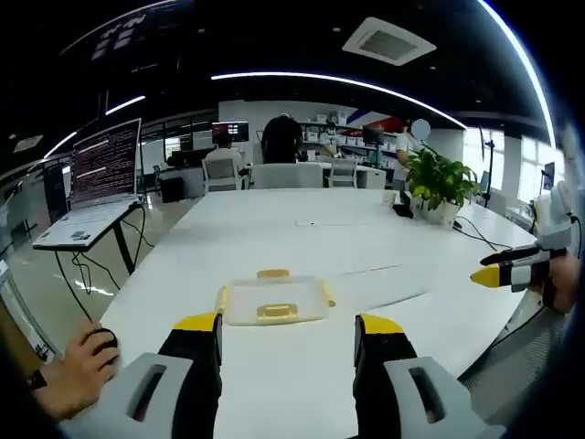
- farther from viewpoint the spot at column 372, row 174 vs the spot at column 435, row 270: spot at column 372, row 174
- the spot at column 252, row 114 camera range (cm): 475.2
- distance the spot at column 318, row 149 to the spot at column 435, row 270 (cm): 525.5
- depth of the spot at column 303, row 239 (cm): 54.7
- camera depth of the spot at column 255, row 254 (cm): 46.4
